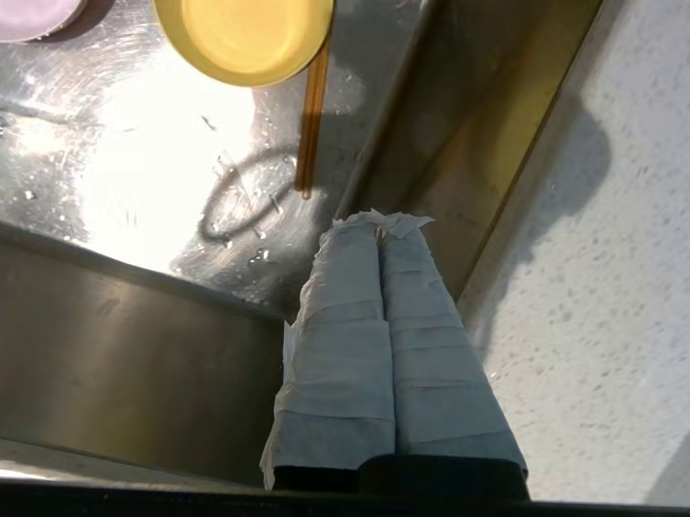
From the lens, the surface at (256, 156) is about 38.4 cm away.
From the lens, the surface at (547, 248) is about 22.5 cm away.
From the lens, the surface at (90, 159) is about 35.7 cm away.
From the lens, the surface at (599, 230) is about 22.7 cm away.
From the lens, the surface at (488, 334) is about 22.9 cm away.
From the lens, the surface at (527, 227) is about 22.3 cm away.
